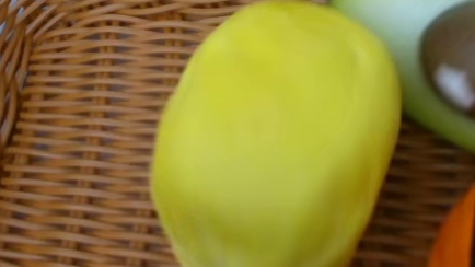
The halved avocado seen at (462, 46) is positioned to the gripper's right.
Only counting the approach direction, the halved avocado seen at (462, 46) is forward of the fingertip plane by 58 millimetres.
